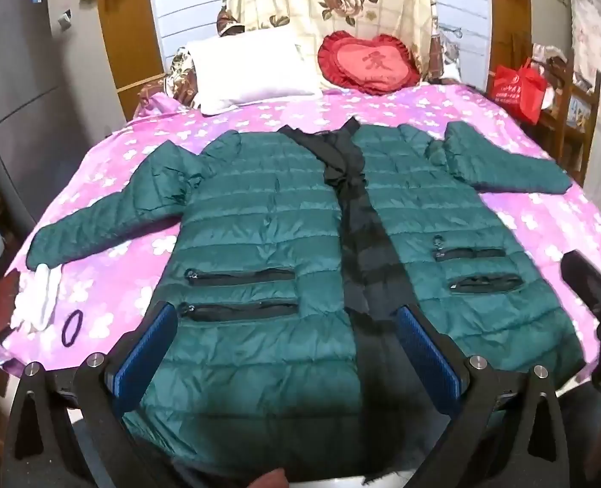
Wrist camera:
1. What is the depth value of the point at [325, 72], in inches? Return JSON.
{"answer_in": 37.0}
2. Report the depth value at the point at [269, 433]. [inches] Return JSON.
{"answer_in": 5.8}
3. From where this photo was taken, how far away is the point at [92, 108], in inches? Return JSON.
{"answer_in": 43.9}
4. Give the depth of the point at [335, 258] relative to the camera. [inches] Return JSON.
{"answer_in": 10.4}
5. Tell me the depth offset from the point at [280, 11] to the point at [454, 53]. [inches] Return JSON.
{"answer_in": 5.9}
